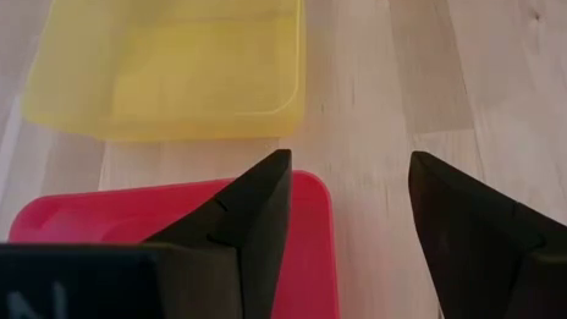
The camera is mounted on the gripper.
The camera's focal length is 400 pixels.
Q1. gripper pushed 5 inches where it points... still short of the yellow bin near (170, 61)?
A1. yes

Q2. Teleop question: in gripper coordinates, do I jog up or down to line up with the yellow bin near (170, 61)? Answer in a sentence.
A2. Go down.

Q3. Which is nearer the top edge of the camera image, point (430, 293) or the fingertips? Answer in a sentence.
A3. The fingertips are nearer the top of the camera image than point (430, 293).

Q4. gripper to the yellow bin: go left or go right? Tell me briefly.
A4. Left!

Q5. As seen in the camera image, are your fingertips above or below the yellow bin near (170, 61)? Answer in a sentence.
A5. In the camera image, the fingertips are below the yellow bin near (170, 61).

